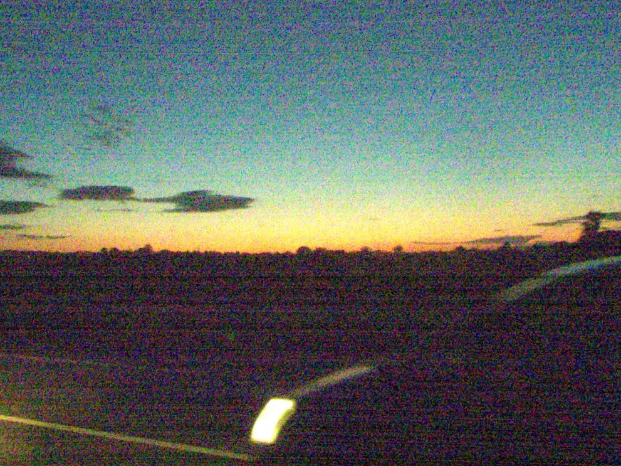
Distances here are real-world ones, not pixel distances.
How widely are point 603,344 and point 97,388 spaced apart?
698 centimetres

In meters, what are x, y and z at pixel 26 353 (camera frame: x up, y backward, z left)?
(-2.36, -11.86, 5.87)

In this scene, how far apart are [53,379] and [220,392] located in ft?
9.15

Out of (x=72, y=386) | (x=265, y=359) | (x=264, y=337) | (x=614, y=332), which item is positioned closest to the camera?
(x=614, y=332)

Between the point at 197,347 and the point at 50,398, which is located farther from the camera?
the point at 197,347

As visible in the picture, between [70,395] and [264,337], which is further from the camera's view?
[264,337]

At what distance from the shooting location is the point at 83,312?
1670cm

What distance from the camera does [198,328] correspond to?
15238 mm

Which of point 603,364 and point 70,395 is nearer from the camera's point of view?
point 603,364

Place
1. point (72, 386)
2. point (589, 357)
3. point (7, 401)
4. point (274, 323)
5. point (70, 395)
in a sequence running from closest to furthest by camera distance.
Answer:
1. point (589, 357)
2. point (7, 401)
3. point (70, 395)
4. point (72, 386)
5. point (274, 323)

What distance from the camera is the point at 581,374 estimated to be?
279 centimetres

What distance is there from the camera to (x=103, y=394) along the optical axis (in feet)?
25.3

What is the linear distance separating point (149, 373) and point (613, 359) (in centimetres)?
803

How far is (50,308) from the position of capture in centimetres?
1706

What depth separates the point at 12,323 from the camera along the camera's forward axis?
1738 centimetres

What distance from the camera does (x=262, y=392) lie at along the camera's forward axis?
26.9 feet

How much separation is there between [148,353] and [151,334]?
3208 mm

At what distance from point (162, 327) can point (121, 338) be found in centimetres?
162

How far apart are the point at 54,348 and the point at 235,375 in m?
5.53

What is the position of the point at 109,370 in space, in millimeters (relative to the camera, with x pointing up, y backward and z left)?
(-2186, -9703, 3338)

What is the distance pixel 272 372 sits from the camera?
9.86 meters

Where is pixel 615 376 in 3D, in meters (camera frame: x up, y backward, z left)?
(-0.58, -2.79, -1.25)

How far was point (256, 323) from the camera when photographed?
48.0 ft
